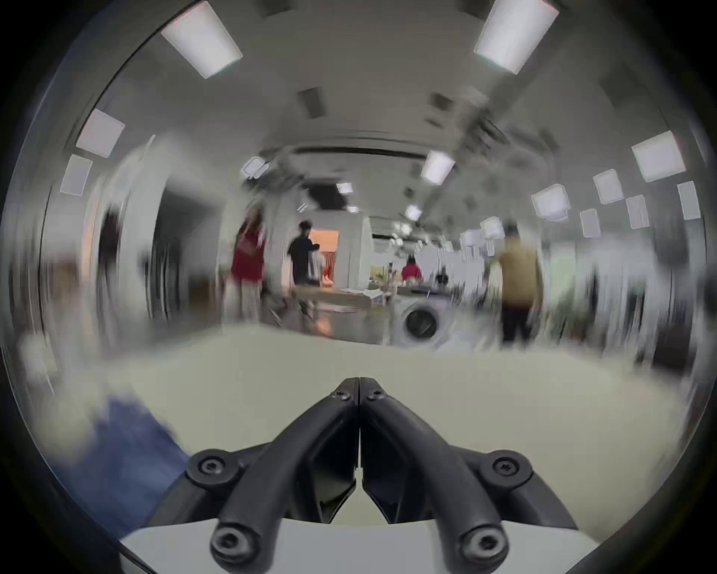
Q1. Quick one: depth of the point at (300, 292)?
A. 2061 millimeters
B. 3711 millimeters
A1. A. 2061 millimeters

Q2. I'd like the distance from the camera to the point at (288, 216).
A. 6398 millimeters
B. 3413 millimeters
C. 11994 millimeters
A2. A. 6398 millimeters

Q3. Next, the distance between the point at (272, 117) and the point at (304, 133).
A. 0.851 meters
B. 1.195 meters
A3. B. 1.195 meters

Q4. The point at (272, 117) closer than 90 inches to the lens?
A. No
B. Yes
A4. A. No

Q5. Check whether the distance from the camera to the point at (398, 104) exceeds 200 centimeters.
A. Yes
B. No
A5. A. Yes

